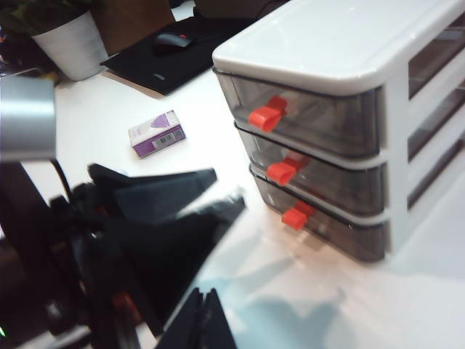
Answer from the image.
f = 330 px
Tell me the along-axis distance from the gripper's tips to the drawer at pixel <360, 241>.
11.5 cm

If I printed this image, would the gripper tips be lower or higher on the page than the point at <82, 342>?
Higher

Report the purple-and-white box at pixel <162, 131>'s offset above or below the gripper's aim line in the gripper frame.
11.1 cm down

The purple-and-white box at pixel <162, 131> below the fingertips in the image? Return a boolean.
False

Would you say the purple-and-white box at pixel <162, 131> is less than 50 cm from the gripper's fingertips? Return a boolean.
True

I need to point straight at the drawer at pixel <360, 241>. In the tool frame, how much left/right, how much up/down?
9.4 cm to the right; 8.2 cm down

